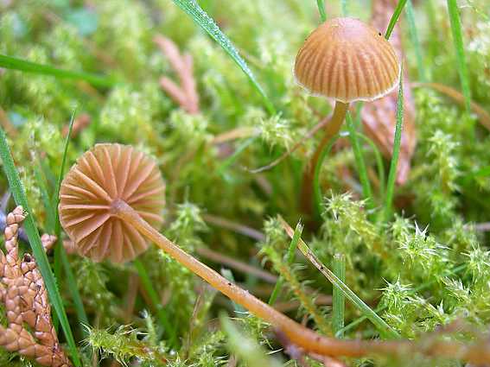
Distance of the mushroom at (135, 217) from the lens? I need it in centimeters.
About 7.5 cm from the camera.
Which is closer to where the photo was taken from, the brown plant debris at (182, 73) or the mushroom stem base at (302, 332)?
That would be the mushroom stem base.
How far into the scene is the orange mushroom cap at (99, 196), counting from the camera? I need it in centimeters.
Depth: 7.5 cm.
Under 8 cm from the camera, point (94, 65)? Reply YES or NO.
NO
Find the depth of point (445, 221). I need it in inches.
The camera is 3.4 in from point (445, 221).
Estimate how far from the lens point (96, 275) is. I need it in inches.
It's 3.1 in away.
